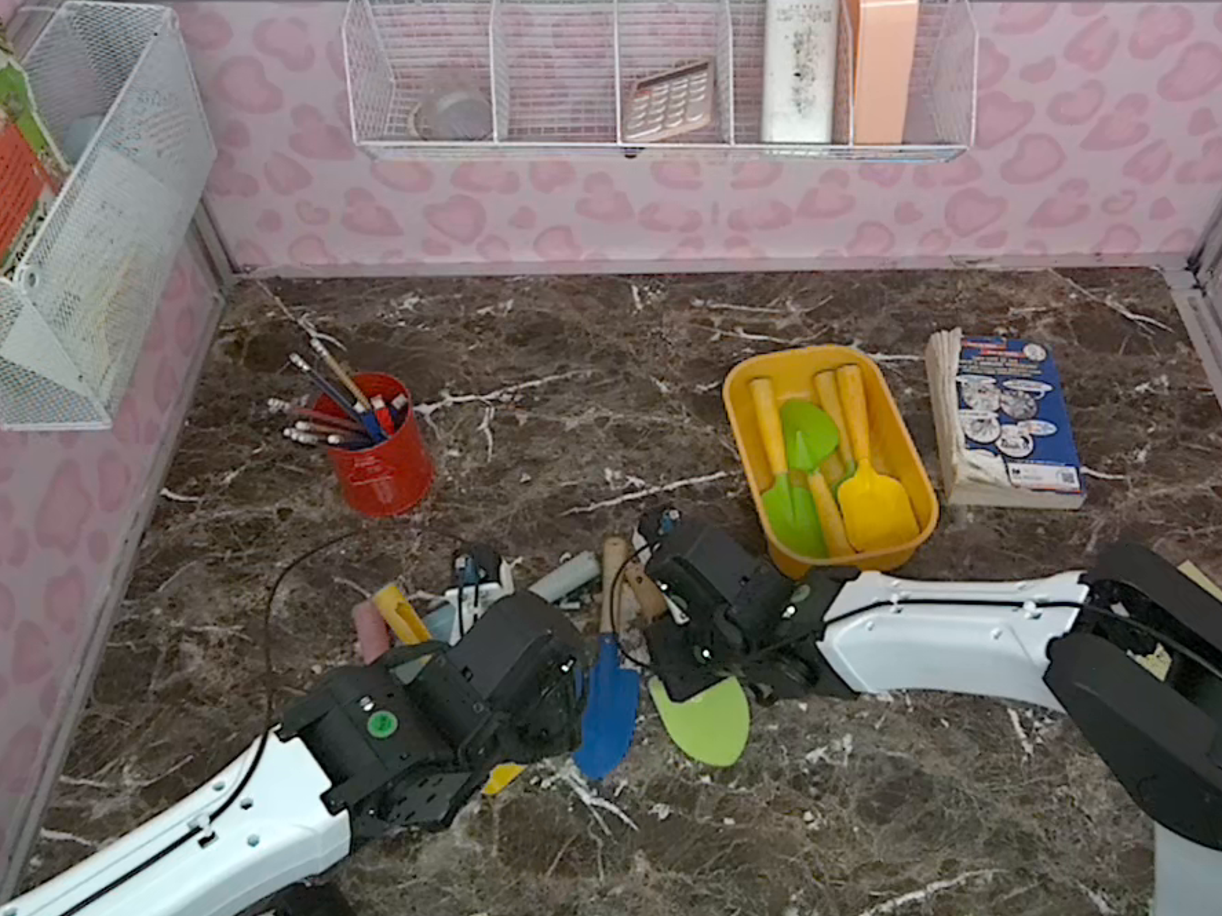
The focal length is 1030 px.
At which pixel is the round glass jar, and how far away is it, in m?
(455, 106), 0.945 m
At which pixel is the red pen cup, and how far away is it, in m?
(386, 474), 0.964 m
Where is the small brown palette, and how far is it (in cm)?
(659, 103), 96.8 cm
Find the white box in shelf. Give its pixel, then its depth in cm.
(802, 32), 93.5 cm
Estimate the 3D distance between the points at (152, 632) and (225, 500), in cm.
14.4
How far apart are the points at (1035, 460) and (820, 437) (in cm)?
21.3
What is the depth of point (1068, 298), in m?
1.21
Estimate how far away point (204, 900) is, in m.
0.47
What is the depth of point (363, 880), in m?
0.81
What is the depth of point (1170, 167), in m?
1.18
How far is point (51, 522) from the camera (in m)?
0.96
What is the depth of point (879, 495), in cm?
102.0
